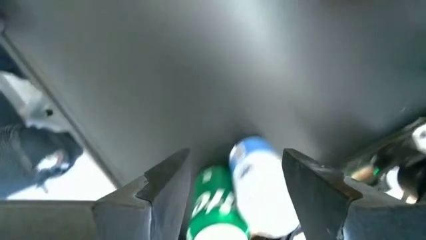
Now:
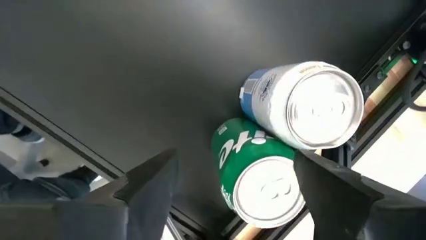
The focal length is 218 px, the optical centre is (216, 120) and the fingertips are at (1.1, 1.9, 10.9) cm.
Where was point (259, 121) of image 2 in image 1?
[234, 188]
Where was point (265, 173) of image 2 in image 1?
[221, 234]
